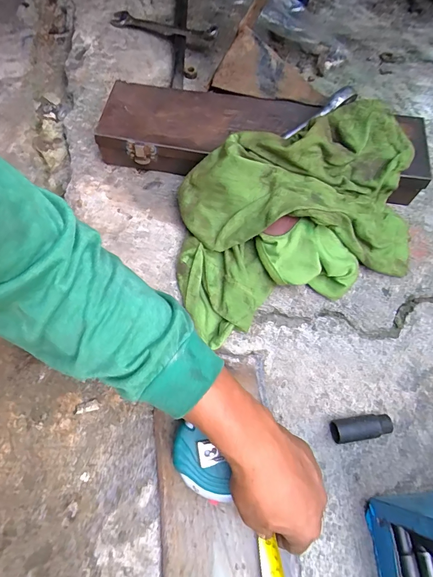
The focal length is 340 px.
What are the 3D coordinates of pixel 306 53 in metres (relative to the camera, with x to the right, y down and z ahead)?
(0.150, -0.392, 0.572)

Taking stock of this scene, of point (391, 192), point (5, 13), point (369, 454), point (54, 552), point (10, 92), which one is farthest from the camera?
point (5, 13)

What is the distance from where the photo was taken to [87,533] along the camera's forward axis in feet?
1.162

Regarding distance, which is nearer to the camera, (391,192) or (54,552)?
(54,552)

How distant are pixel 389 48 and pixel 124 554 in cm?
84.6

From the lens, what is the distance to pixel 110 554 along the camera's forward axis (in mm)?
349

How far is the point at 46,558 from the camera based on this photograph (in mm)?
345

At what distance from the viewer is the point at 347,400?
0.413m

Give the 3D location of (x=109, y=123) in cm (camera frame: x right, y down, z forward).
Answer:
(-13.5, -20.8, 43.4)

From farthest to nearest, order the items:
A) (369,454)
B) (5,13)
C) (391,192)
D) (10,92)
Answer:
(5,13) → (10,92) → (391,192) → (369,454)

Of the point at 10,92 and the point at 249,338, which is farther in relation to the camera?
the point at 10,92

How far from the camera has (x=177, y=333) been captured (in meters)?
0.275

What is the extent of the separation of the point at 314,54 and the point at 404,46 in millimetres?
192

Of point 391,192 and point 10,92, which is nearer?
point 391,192

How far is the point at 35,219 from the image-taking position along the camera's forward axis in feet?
0.788

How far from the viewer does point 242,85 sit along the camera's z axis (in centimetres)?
45.5

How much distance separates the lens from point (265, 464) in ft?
0.900

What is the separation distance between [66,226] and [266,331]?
26.7 centimetres

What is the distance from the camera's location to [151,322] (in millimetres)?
274

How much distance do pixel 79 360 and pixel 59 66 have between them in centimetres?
57.8

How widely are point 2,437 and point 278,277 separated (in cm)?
35.6

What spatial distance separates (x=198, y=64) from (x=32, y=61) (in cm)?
29.7

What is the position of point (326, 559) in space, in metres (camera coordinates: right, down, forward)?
(0.114, 0.281, 0.356)
